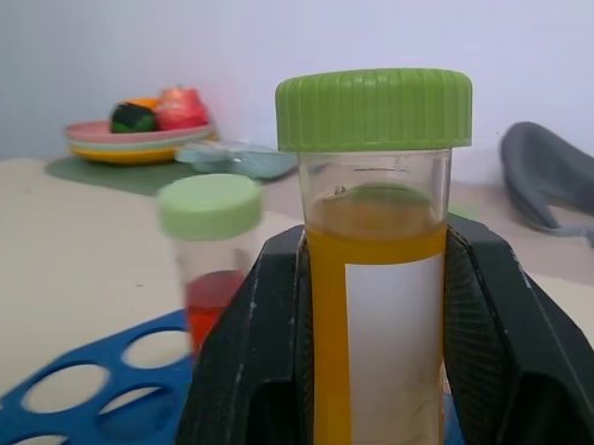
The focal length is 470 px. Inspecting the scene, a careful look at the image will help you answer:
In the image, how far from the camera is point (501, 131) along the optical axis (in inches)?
19.59

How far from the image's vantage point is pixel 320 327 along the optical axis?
0.082 metres

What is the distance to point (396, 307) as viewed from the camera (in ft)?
0.255

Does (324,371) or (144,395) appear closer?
(324,371)

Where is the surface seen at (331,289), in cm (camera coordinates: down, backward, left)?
(1.1, -8.0, -0.6)

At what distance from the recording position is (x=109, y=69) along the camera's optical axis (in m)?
0.801

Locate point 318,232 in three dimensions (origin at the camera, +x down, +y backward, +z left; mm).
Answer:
(2, -81, -4)

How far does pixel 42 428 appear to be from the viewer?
0.157 m

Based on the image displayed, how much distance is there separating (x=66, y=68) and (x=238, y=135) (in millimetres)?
374

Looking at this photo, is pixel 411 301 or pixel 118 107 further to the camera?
pixel 118 107

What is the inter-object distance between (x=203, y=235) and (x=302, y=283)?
3.14 inches

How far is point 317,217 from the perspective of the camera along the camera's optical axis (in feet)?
0.267

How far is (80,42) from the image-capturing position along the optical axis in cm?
81.0

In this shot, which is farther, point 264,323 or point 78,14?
point 78,14

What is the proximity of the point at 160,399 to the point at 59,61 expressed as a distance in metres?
0.845

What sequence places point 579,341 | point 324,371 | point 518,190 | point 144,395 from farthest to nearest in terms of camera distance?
point 518,190 → point 144,395 → point 324,371 → point 579,341

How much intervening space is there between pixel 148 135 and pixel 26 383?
474mm

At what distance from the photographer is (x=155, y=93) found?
2.524 feet

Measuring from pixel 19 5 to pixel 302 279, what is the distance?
1001mm

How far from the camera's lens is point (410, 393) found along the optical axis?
0.083m

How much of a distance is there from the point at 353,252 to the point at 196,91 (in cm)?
68.4

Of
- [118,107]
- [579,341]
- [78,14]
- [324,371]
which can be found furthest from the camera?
[78,14]

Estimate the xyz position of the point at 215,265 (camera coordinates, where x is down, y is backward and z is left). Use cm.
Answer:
(1.4, -15.5, 2.6)
